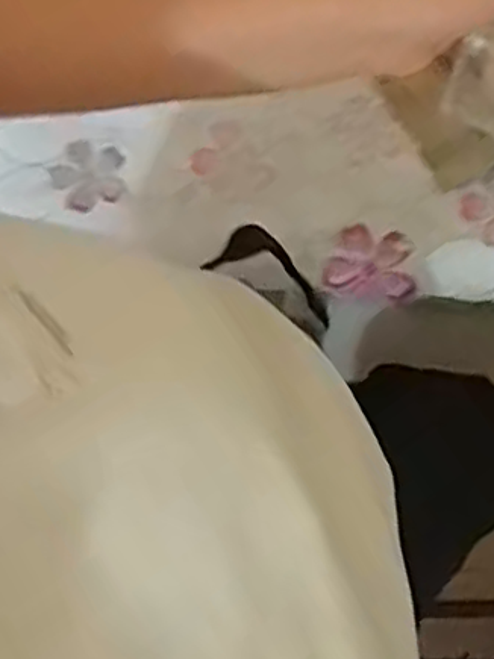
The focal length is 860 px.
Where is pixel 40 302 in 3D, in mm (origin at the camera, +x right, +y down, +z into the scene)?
(-57, -9, 247)

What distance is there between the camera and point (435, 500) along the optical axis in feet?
2.71

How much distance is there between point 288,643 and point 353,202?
0.65 m

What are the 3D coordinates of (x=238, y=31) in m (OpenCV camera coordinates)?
(-0.004, -0.128, 0.353)

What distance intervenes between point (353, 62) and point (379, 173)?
0.50 meters

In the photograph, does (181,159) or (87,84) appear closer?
(87,84)

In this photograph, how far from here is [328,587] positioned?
28.2cm

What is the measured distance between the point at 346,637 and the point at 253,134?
0.66m

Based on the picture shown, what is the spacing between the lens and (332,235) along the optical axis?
870 millimetres

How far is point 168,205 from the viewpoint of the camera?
35.10 inches

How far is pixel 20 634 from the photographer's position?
21.7 cm

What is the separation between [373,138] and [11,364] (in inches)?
27.22

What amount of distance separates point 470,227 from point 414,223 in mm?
57

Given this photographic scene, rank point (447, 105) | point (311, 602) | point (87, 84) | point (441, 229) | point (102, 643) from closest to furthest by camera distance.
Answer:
point (102, 643), point (311, 602), point (87, 84), point (447, 105), point (441, 229)

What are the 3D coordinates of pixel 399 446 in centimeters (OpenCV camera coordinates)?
(15.6, 11.5, 89.5)

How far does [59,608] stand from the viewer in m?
0.22

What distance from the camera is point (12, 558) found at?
0.22m

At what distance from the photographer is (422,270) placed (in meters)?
0.84

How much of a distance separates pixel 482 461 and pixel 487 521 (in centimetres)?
5.4

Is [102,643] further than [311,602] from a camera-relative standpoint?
No

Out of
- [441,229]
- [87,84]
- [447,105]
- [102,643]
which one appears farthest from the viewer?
[441,229]

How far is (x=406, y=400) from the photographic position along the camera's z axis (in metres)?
0.93

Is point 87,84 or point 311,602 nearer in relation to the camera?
point 311,602
